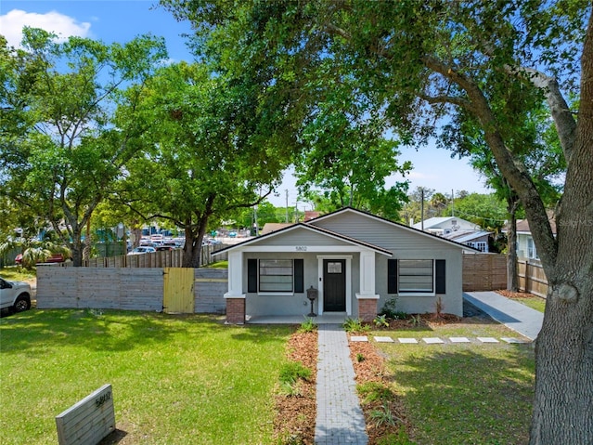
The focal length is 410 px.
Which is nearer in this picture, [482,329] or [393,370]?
[393,370]

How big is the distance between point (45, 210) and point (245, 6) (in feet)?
49.4

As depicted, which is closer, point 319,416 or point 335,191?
point 319,416

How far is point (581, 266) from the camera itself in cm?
466

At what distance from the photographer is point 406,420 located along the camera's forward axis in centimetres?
638

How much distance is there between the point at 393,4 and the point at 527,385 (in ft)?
23.8

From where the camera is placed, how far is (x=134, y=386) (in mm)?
7839

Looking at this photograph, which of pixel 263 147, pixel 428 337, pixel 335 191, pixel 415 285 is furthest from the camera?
pixel 335 191

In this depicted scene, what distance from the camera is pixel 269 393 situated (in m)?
7.49

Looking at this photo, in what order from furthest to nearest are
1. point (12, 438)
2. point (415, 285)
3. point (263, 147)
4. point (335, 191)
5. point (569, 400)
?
point (335, 191) → point (415, 285) → point (263, 147) → point (12, 438) → point (569, 400)

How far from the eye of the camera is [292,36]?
6383 mm

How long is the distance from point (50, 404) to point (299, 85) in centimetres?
711

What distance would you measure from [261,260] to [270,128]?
795 centimetres

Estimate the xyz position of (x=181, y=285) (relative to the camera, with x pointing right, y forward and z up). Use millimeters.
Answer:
(-4337, 15302, -2379)

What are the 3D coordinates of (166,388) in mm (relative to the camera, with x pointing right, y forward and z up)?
(-2472, 7725, -3161)

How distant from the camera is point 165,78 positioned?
17.0 meters

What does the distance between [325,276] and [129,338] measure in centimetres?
674

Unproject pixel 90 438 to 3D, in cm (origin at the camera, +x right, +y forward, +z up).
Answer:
(-283, 557, -297)

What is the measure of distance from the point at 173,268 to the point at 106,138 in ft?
19.6

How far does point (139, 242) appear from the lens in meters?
51.7

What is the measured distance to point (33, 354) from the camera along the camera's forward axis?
390 inches

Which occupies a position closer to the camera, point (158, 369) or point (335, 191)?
point (158, 369)

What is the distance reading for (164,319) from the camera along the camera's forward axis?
14.1 meters
